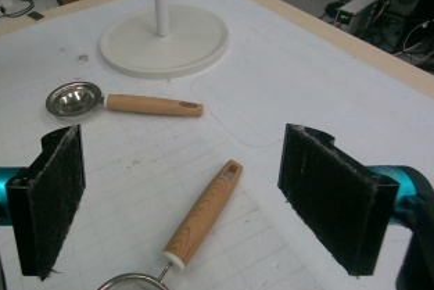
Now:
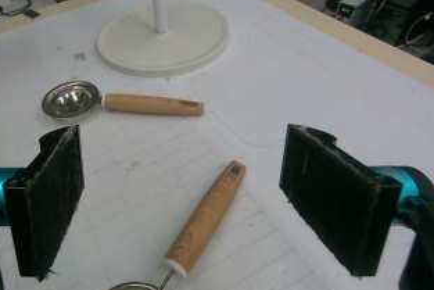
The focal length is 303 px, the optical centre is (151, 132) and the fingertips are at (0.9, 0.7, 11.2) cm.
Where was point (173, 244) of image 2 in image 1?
[171, 238]
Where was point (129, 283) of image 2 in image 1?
[129, 274]
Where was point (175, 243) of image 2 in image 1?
[173, 237]
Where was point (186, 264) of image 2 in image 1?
[184, 257]
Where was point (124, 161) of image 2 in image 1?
[125, 159]
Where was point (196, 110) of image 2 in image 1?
[195, 111]
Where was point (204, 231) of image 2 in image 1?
[201, 226]
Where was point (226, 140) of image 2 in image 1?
[224, 141]
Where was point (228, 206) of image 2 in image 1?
[224, 202]
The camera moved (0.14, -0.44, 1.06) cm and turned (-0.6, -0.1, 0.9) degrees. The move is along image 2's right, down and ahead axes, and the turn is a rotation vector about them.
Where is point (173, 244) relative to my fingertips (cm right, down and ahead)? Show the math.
Same point in image 1: (171, 238)
Lens distortion: small
With the camera's turn undone = (171, 238) rotated by (0.6, 0.1, -0.9) degrees = (173, 234)
Shift in y = 234 - 244 = -10 px
Pixels from centre = 234 - 132 = 102 px
Depth = (focal length × move down - pixels from centre × move ahead) / shift = (303 × (-0.44) - 102 × 1.06) / (-10) = (-133.32 - 108.12) / (-10) = -241.44 / (-10) = 24.1 cm
Right of the camera = (x - centre x) × depth / focal length = (173 - 151) × 24.1 / 303 = 1.7 cm
Down from the camera = (y - centre y) × depth / focal length = (244 - 132) × 24.1 / 303 = 8.9 cm
From the fingertips = (right, down, depth) - fingertips = (1.7, 8.9, 24.1) - (0.9, 0.7, 11.2) = (0.8, 8.2, 12.9) cm
If I closed now, would that point be between the fingertips? no
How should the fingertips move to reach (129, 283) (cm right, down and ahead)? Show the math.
Same point in image 1: (129, 274)
Lens distortion: small
With the camera's turn undone = (129, 274) rotated by (0.6, 0.1, -0.9) degrees = (132, 270)
Shift in y = 270 - 283 = -13 px
Pixels from centre = 270 - 132 = 138 px
Depth = (focal length × move down - pixels from centre × move ahead) / shift = (303 × (-0.44) - 138 × 1.06) / (-13) = (-133.32 - 146.28) / (-13) = -279.6 / (-13) = 21.5 cm
Right of the camera = (x - centre x) × depth / focal length = (129 - 151) × 21.5 / 303 = -1.6 cm
Down from the camera = (y - centre y) × depth / focal length = (283 - 132) × 21.5 / 303 = 10.7 cm
From the fingertips = (right, down, depth) - fingertips = (-1.6, 10.7, 21.5) - (0.9, 0.7, 11.2) = (-2.5, 10.0, 10.3) cm
If I closed now, would that point be between the fingertips? no
